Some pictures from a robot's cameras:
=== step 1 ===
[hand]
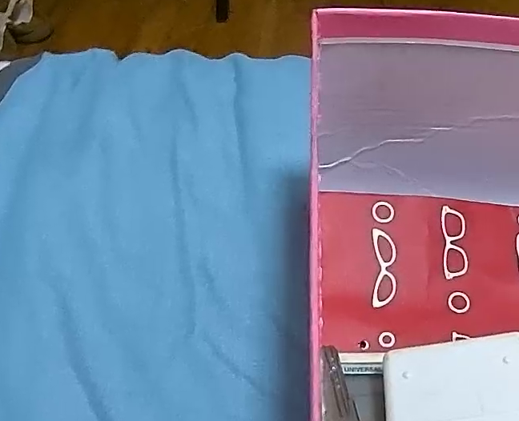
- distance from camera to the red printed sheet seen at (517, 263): 25.5 cm.
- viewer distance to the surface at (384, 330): 24.0 cm.
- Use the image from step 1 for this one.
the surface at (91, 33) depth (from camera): 124.8 cm.
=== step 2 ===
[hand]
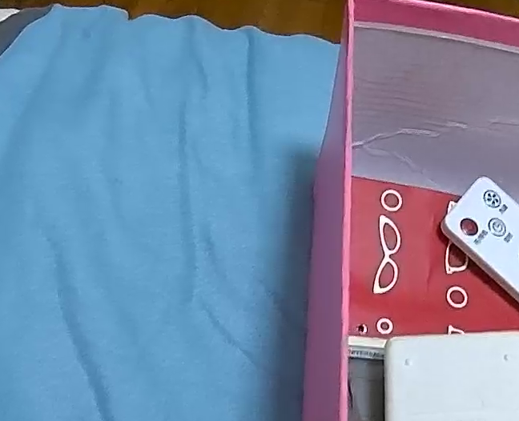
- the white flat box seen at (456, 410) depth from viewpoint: 18.0 cm.
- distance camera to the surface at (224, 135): 31.7 cm.
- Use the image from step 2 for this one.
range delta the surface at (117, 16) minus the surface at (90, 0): -79.1 cm.
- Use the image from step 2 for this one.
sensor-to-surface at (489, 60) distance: 23.9 cm.
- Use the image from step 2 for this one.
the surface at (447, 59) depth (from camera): 24.1 cm.
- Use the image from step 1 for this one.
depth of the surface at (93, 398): 23.1 cm.
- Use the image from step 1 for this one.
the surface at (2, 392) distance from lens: 23.3 cm.
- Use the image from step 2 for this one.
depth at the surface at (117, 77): 34.7 cm.
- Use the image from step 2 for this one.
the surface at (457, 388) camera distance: 18.6 cm.
